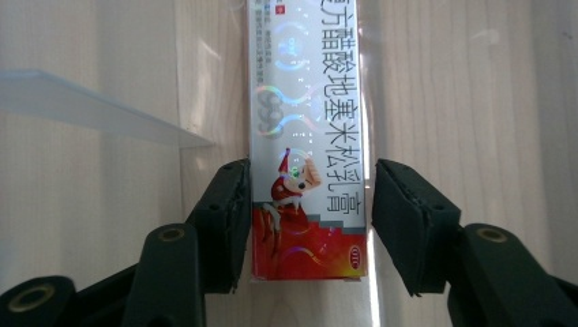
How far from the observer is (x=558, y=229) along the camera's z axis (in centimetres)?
12.6

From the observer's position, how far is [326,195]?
0.295 feet

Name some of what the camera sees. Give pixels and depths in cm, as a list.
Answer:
- carton [310,136]: 9.0 cm

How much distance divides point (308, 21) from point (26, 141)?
5.22 inches

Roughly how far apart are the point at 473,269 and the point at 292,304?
0.280 feet

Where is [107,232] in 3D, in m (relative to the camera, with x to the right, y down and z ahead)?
(-0.079, 0.030, 0.129)

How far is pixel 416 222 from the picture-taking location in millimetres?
74

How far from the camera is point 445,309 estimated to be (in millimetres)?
125

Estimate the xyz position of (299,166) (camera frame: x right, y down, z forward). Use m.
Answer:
(0.003, 0.001, 0.090)

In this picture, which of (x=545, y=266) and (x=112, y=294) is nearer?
(x=112, y=294)

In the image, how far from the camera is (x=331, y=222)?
9.3 cm

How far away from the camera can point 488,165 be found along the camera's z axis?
128 millimetres

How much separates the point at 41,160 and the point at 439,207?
15.8 centimetres

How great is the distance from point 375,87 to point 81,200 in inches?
5.46

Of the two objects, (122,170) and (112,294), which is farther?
(122,170)

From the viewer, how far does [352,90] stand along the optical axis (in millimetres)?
101

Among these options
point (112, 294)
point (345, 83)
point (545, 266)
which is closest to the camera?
point (112, 294)

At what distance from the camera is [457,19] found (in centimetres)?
13.0
